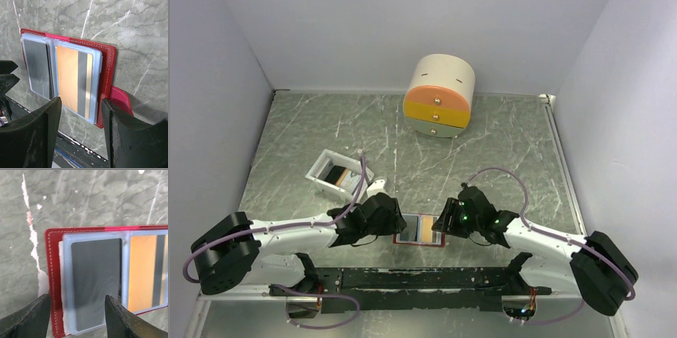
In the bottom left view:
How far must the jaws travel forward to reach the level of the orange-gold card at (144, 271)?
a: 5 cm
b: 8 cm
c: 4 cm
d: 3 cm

a

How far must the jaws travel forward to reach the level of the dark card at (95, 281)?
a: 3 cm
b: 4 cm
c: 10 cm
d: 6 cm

a

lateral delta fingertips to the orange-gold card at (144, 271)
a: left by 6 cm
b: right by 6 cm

b

